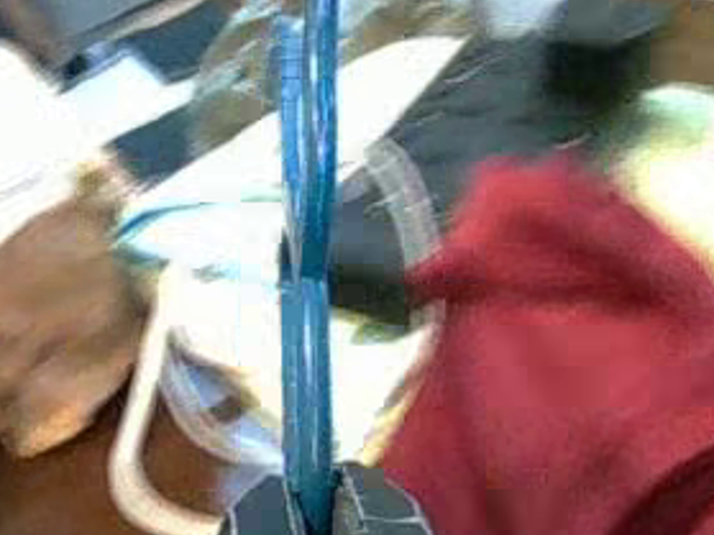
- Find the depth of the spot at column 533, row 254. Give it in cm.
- 30.0 centimeters
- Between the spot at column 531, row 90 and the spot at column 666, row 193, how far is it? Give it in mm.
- 77 millimeters
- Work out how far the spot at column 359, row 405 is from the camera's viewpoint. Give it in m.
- 0.366 meters
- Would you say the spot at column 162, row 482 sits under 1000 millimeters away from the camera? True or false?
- true
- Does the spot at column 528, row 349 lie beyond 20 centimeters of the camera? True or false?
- true
